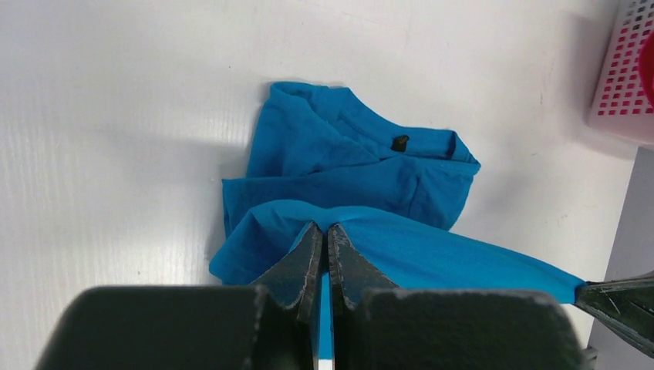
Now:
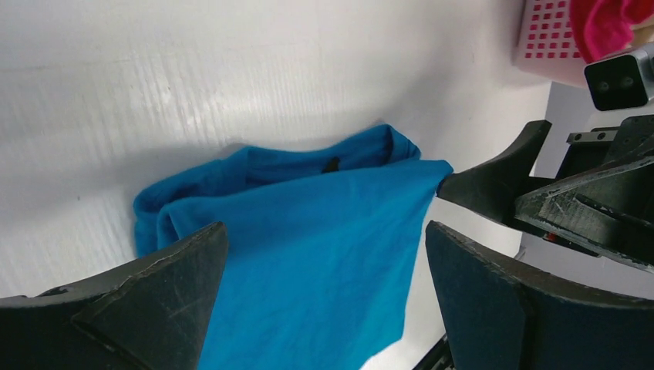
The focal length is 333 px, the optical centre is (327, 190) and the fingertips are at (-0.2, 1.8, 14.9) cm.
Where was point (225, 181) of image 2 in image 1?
[326, 105]
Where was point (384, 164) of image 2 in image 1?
[446, 162]
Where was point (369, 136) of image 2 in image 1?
[437, 135]
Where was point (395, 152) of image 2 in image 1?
[455, 157]
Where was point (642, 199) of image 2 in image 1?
out of view
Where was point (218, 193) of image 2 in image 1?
[318, 113]
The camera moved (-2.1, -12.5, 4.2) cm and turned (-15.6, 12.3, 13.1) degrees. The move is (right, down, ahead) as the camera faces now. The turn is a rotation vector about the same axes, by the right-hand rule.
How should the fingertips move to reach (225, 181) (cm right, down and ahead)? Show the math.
In image 1: (326, 105)
Lens distortion: small
Corrected for the turn = (326, 105) rotated by (15.6, -12.3, -13.1) degrees = (215, 6)
Disparity in y = 6 - 181 = -175 px
Pixels from centre = 6 - 190 = -184 px
Depth = (focal length * move down - pixels from centre * move ahead) / disparity = (333 * (-12.5) - (-184) * 4.2) / (-175) = (-4162.5 - (-772.8)) / (-175) = -3389.7 / (-175) = 19.4 cm
Right of the camera = (x - centre x) * depth / focal length = (225 - 327) * 19.4 / 333 = -5.9 cm
Down from the camera = (y - centre y) * depth / focal length = (181 - 190) * 19.4 / 333 = -0.5 cm
Offset = (right, down, depth) - fingertips = (-5.9, -0.5, 19.4) - (-0.2, 1.8, 14.9) = (-5.7, -2.3, 4.5) cm
Between the fingers? no
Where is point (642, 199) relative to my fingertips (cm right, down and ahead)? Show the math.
In image 1: out of view, so can't triangulate
Depth: about 19.8 cm
Right of the camera: about 19.4 cm
Down from the camera: about 0.5 cm
Offset = (right, down, depth) - fingertips = (19.4, 0.5, 19.8) - (-0.2, 1.8, 14.9) = (19.6, -1.3, 4.9) cm
Between the fingers? no
